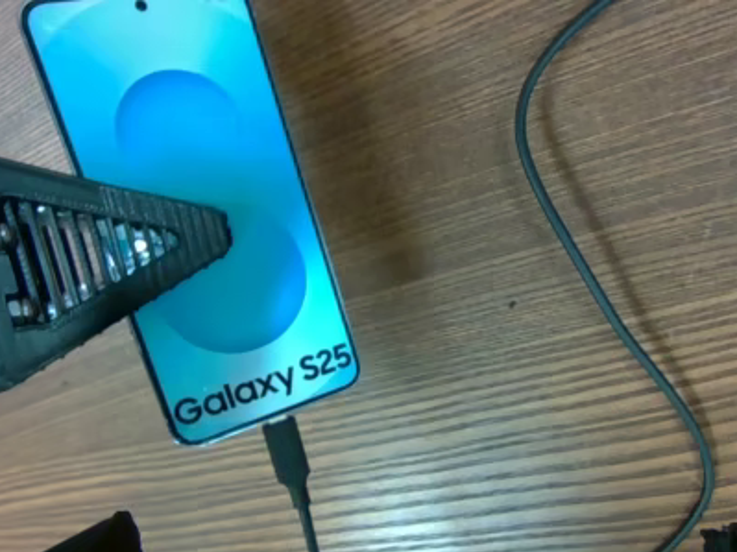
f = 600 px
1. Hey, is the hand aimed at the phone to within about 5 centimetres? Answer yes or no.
no
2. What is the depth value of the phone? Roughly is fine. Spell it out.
eighteen centimetres
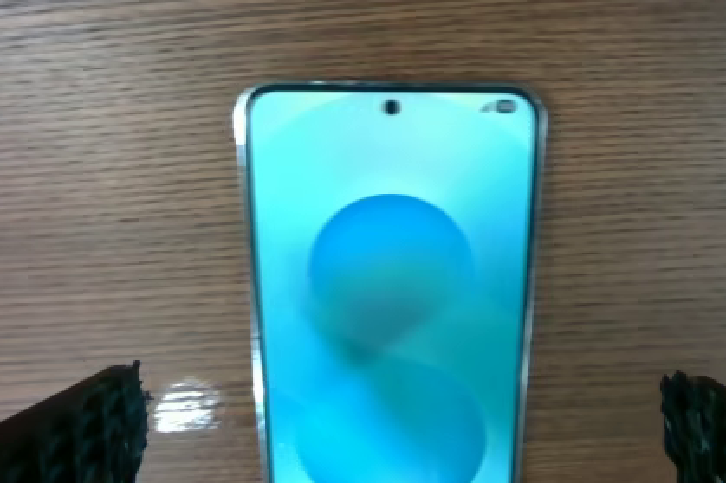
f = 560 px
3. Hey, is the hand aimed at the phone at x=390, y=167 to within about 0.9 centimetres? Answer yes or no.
no
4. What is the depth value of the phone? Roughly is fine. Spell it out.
fourteen centimetres
